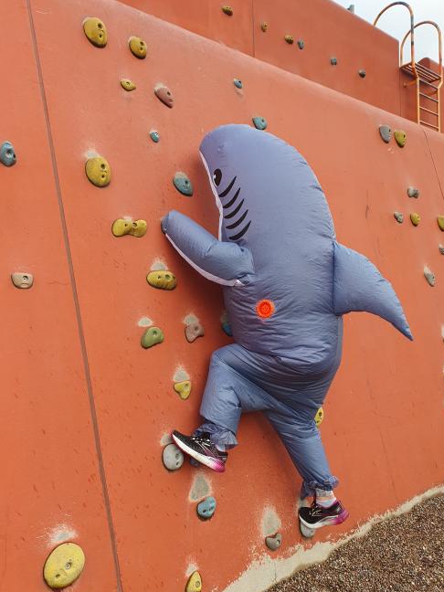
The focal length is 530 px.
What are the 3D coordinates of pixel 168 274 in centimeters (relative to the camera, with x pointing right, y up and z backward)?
(-20, 8, -198)

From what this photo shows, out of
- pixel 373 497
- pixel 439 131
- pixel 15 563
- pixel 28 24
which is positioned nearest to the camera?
pixel 15 563

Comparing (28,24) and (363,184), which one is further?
(363,184)

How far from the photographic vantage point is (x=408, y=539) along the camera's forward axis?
2.33m

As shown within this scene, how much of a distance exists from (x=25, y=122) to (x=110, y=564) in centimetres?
145

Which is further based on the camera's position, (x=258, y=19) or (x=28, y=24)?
(x=258, y=19)

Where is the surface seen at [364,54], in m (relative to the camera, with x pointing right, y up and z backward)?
(1.17, 1.97, -4.32)

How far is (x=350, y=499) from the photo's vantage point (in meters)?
2.33

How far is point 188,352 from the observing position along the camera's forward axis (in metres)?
1.99

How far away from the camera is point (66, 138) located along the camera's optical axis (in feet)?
6.12

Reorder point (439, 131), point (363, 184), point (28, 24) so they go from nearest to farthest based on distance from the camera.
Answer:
point (28, 24) < point (363, 184) < point (439, 131)

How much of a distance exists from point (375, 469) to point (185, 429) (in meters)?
1.10

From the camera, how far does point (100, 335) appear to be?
1.77m

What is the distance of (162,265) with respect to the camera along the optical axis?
1999 mm

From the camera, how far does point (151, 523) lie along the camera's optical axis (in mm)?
1715

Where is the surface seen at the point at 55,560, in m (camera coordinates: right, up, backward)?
(-0.47, -0.75, -1.48)

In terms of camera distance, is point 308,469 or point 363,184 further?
point 363,184

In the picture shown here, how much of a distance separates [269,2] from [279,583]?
3501 millimetres

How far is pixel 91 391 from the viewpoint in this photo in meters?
1.71

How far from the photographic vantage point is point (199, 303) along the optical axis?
208 centimetres

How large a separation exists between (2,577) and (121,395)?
0.61 metres

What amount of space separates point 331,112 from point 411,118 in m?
2.08

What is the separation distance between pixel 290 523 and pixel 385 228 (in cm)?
174
